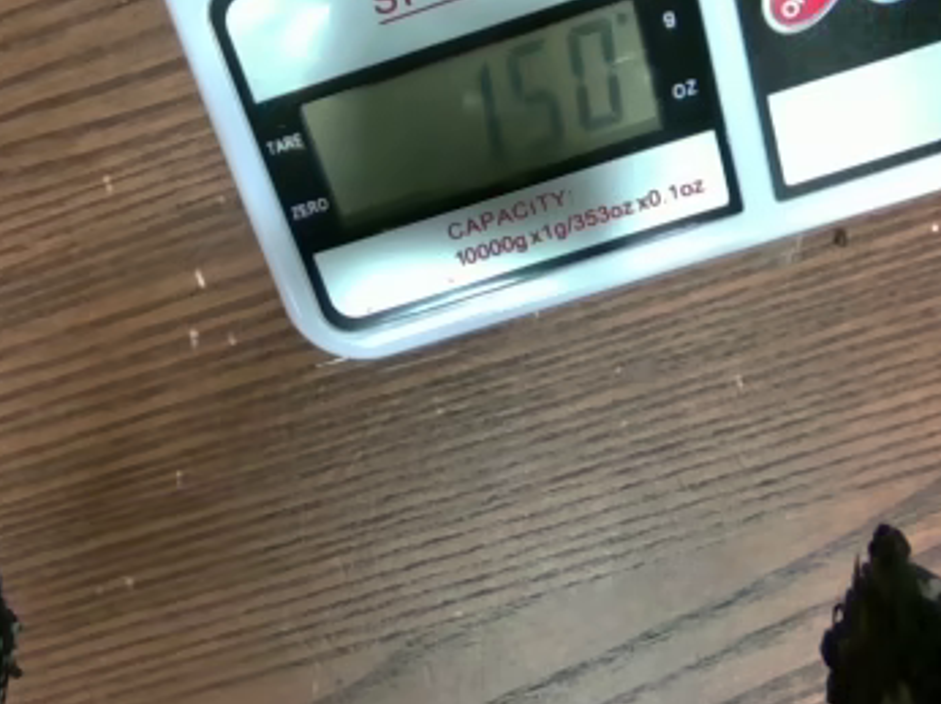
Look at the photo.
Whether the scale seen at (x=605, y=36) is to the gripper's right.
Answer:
yes
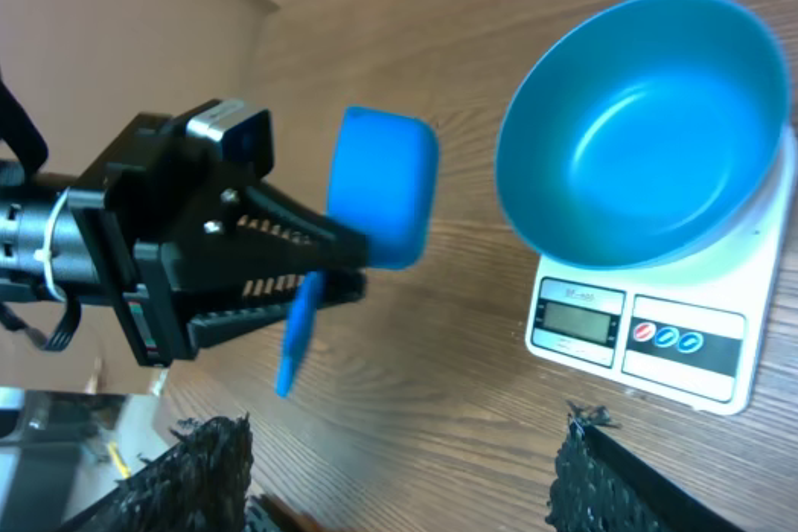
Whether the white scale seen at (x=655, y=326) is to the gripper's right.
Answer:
yes
